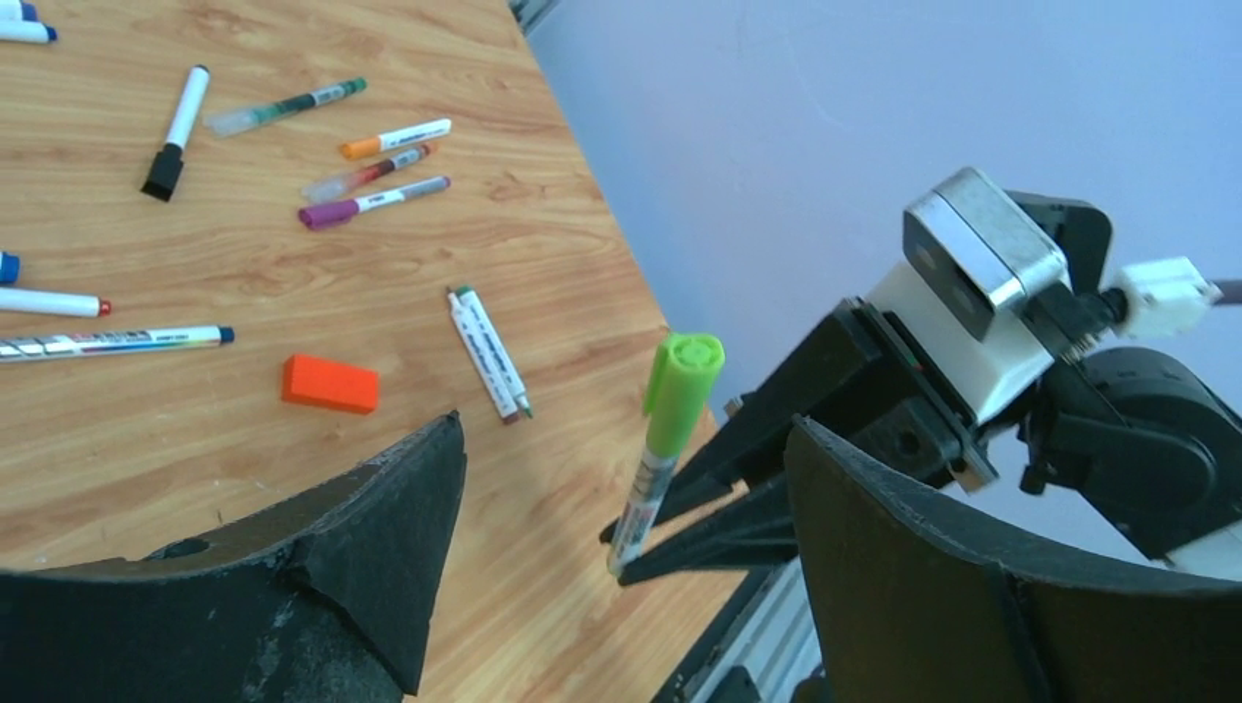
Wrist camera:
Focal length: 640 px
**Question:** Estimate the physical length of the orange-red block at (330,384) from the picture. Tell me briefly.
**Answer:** It measures roughly 5.2 cm.

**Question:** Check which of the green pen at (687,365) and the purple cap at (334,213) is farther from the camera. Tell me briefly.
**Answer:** The purple cap, it's more distant.

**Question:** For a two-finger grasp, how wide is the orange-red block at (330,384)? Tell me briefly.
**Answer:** About 2.7 cm across.

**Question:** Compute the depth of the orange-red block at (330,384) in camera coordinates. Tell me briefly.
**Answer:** Approximately 36.1 cm.

